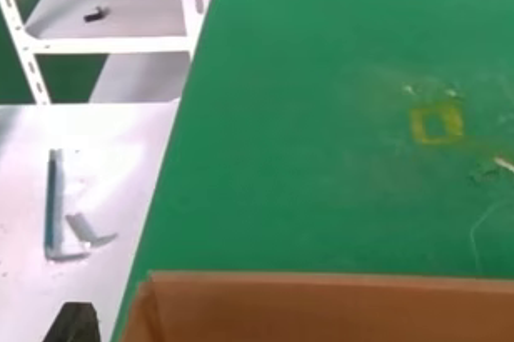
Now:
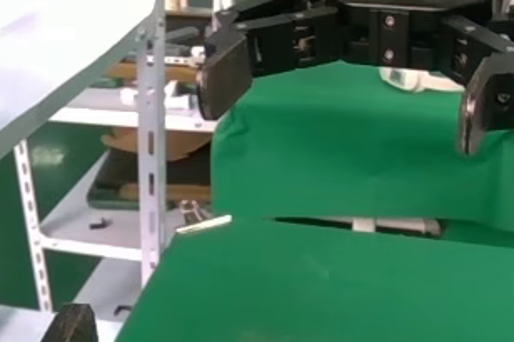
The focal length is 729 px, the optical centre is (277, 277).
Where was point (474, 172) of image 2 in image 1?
out of view
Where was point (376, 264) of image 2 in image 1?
out of view
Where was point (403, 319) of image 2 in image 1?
out of view
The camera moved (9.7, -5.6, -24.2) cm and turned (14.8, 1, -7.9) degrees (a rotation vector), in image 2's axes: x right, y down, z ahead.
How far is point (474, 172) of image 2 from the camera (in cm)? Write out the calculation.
Same point in image 1: out of view, so can't triangulate
Depth by eye ≈ 137.3 cm
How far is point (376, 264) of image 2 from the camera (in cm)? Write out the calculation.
Same point in image 1: out of view, so can't triangulate
Depth by eye ≈ 85.3 cm
